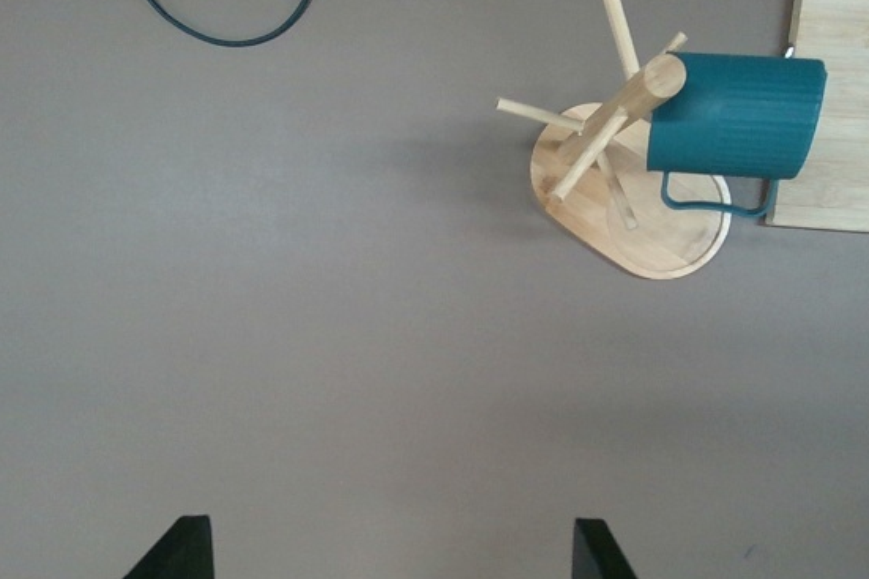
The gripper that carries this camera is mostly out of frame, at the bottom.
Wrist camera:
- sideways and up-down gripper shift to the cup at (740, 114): 204 mm right, 174 mm up
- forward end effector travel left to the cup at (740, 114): 232 mm
